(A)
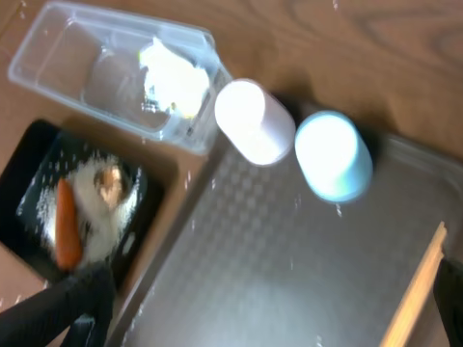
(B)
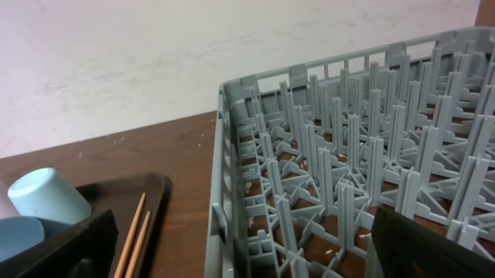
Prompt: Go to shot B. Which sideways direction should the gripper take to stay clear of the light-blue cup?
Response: right

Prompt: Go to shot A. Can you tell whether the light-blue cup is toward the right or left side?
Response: right

